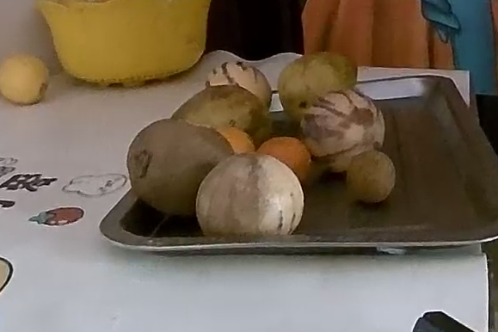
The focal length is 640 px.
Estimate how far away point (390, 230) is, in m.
0.280
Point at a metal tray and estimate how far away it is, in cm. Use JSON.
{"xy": [456, 196], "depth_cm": 33.0}
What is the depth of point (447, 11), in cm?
89.4
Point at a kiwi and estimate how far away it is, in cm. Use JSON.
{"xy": [169, 154], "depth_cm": 32.6}
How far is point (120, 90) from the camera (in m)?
0.692
